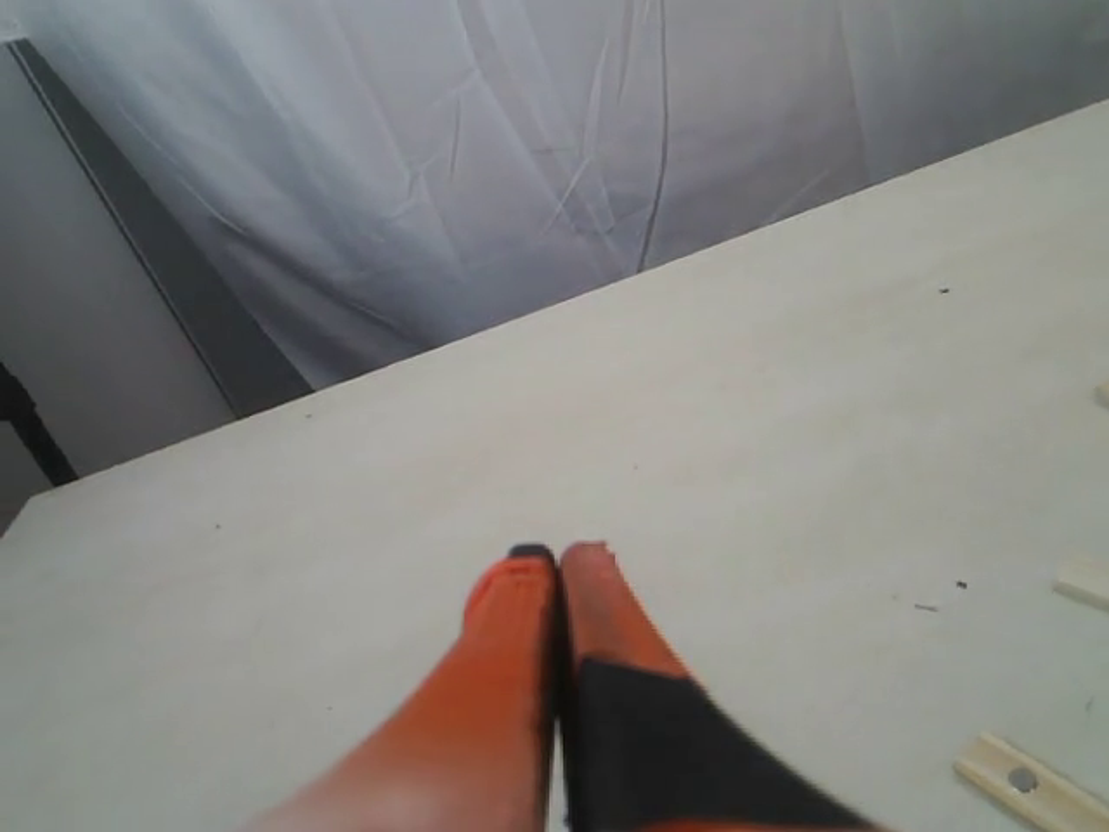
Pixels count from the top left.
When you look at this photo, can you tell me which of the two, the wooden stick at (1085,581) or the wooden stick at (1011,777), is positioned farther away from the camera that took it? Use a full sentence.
Of the wooden stick at (1085,581) and the wooden stick at (1011,777), the camera is farther from the wooden stick at (1085,581).
